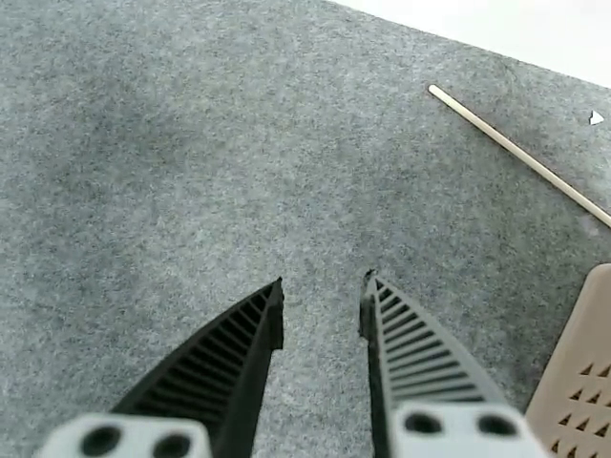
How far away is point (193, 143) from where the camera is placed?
1.032ft

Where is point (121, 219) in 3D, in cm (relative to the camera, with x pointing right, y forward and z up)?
(-12.6, 29.8, 0.5)

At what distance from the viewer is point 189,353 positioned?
0.320ft

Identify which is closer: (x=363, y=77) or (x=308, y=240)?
(x=308, y=240)

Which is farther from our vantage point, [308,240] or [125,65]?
[125,65]

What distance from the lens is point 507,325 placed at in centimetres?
27.7

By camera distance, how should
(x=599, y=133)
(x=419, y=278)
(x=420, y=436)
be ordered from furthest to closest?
(x=599, y=133) > (x=419, y=278) > (x=420, y=436)

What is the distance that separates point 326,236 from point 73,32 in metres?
0.257

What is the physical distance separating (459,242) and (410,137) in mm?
85

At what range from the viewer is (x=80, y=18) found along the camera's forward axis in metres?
0.344

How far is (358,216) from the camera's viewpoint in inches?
11.63

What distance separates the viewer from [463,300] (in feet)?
0.922

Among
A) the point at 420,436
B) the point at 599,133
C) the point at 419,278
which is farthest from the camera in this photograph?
the point at 599,133

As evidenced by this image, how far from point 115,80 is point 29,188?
0.101 meters

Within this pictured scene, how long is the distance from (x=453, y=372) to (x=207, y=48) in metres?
0.319

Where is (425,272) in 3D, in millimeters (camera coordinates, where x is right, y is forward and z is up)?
(79, 286, -30)

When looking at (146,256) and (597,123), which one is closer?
(146,256)

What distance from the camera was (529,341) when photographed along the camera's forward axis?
274 mm

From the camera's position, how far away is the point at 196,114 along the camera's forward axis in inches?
12.65

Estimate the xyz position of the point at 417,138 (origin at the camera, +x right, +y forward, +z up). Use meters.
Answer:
(0.082, 0.316, 0.065)

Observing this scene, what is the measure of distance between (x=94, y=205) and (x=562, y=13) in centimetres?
34.9

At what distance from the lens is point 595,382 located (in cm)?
23.1
